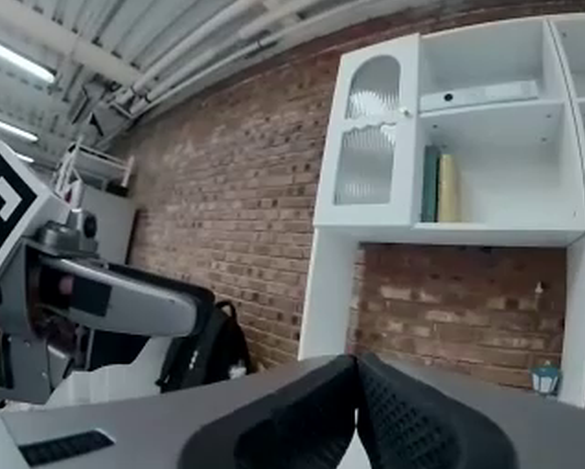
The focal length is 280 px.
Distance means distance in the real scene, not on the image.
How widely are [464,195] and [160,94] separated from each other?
114.92 inches

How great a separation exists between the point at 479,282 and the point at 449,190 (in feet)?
1.159

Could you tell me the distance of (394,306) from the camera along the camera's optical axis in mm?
971

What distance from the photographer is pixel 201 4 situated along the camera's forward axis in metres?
1.853

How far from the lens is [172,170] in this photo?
240.5cm

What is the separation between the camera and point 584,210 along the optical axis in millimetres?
394

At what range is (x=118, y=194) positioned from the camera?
2.720m

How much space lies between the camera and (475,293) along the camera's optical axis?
0.790m

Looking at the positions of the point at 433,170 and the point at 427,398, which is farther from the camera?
the point at 433,170

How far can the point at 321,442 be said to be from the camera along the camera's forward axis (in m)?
0.088

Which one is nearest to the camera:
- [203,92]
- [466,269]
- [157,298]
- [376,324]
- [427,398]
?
[427,398]

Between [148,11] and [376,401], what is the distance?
308.9cm

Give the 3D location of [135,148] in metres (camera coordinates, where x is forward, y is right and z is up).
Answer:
(3.307, -2.002, 1.038)

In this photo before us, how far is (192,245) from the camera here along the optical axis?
193.2cm

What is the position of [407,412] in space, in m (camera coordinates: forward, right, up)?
(0.073, 0.032, -0.056)

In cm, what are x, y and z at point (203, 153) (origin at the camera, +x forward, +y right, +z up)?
(210.0, -69.7, 60.7)

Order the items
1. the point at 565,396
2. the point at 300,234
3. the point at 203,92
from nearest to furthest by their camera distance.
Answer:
the point at 565,396, the point at 300,234, the point at 203,92

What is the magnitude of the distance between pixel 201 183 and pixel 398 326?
1657 mm

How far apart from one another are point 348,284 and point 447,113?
665mm

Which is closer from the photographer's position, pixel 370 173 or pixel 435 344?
pixel 370 173

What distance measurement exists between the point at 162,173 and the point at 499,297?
269.8 centimetres

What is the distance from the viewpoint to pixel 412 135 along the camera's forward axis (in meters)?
0.684

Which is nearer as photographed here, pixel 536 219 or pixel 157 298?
pixel 157 298
